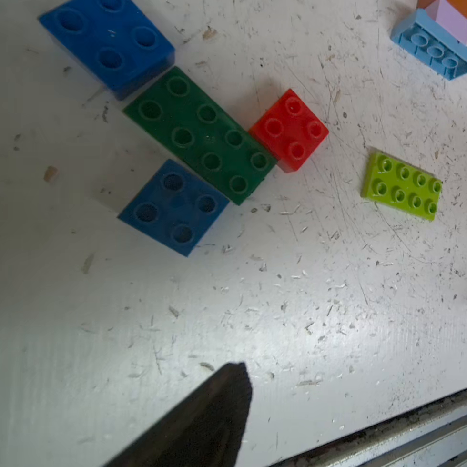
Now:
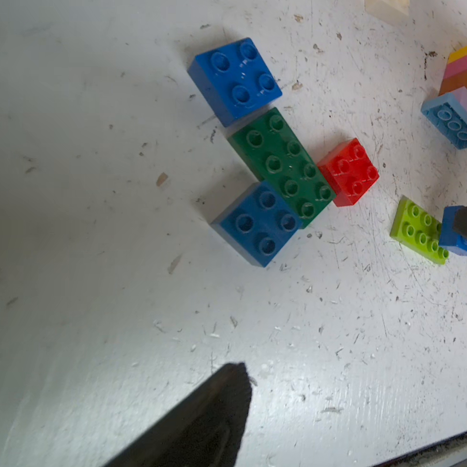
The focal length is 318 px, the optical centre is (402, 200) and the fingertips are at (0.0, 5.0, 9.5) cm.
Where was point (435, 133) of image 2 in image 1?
[413, 64]
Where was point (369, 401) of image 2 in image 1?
[352, 369]
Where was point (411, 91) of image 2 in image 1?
[374, 15]
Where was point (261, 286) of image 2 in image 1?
[201, 272]
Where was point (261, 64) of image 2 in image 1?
[133, 14]
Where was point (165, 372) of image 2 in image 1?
[103, 370]
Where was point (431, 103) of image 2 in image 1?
[402, 26]
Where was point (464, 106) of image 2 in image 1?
[442, 25]
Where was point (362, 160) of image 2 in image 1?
[301, 116]
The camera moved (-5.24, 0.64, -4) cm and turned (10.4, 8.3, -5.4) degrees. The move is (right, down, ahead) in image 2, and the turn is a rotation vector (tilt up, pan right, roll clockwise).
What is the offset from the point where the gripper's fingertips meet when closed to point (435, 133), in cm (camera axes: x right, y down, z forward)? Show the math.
Same point in image 1: (413, 64)
Lens distortion: small
Corrected for the turn = (413, 64) rotated by (-10.4, -8.3, 5.4) degrees = (377, 127)
Shift in x = 377 - 435 = -58 px
Pixels from centre = 377 - 402 = -25 px
Depth = (focal length · move right - pixels from centre · move ahead) / shift = (318 · (-5.24) - (-25) · (-4)) / (-58) = (-1666.32 - 100) / (-58) = -1766.32 / (-58) = 30.5 cm
Right of the camera ≈ 3.1 cm
Down from the camera ≈ -6.0 cm
From the fingertips = (right, down, depth) - fingertips = (3.1, -6.0, 30.5) - (0.0, 5.0, 9.5) = (3.1, -11.0, 21.0) cm
If I closed now, would that point be between the fingertips? no
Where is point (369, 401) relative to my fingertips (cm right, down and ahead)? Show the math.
Same point in image 1: (352, 369)
Lens distortion: small
Corrected for the turn = (352, 369) rotated by (-10.4, -8.3, 5.4) degrees = (272, 452)
Shift in x = 272 - 369 = -97 px
Pixels from centre = 272 - 402 = -130 px
Depth = (focal length · move right - pixels from centre · move ahead) / shift = (318 · (-5.24) - (-130) · (-4)) / (-97) = (-1666.32 - 520) / (-97) = -2186.32 / (-97) = 22.5 cm
Right of the camera ≈ -2.4 cm
Down from the camera ≈ 13.3 cm
From the fingertips = (right, down, depth) - fingertips = (-2.4, 13.3, 22.5) - (0.0, 5.0, 9.5) = (-2.4, 8.3, 13.0) cm
If I closed now, would that point be between the fingertips? no
